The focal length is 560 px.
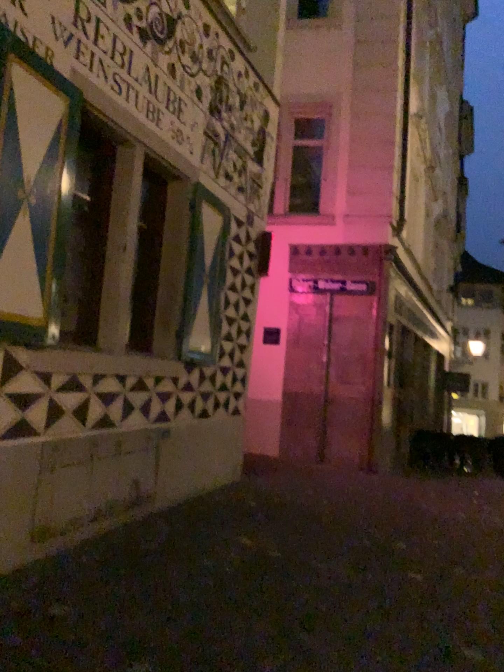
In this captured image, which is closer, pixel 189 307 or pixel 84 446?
pixel 84 446

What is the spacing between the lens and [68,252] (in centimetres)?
342

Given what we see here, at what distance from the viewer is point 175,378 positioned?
16.3 ft

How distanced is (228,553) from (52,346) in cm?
181

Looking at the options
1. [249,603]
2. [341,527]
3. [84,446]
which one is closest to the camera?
[249,603]

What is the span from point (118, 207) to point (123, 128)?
58cm

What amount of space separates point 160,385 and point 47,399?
1.38 metres

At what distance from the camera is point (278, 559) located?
12.4ft

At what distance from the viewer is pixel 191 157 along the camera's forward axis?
4848 millimetres

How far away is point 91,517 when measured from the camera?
12.6 ft

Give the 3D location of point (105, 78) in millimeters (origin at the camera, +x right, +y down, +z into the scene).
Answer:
(-986, -1688, 3801)

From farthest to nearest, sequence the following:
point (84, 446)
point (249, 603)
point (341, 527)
point (341, 527) → point (84, 446) → point (249, 603)

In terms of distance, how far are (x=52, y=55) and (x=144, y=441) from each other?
2.82 metres

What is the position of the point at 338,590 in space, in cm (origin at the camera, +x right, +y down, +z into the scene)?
(53, 157, 338)

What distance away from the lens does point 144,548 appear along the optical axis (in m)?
3.75

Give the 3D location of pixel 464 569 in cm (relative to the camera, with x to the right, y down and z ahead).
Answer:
(145, 164, 382)

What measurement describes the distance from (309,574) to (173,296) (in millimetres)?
2501

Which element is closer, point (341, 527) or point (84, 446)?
point (84, 446)

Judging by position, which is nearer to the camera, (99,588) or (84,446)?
(99,588)

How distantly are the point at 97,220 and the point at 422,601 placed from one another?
3.33 meters

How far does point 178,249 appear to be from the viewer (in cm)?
492

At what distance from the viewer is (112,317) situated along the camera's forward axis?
4172 millimetres

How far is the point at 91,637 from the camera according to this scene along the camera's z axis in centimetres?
253
